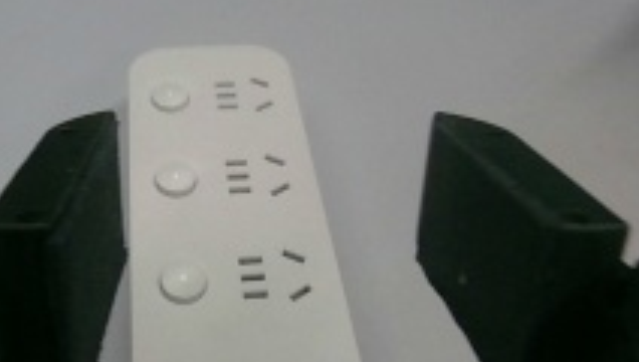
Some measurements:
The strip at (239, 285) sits 20.8 cm from the camera.
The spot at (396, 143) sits 30.4 cm from the camera.
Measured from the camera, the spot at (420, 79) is 33.7 cm away.
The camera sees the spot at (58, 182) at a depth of 8.3 cm.
